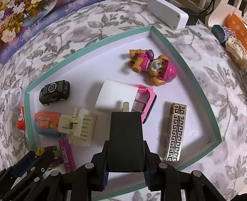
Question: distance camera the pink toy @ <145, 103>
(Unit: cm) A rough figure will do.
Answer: 15 cm

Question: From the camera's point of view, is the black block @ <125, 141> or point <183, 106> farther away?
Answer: point <183, 106>

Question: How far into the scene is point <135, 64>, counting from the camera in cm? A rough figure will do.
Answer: 16 cm

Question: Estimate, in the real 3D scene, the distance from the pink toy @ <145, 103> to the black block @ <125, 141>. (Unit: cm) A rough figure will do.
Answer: 7 cm

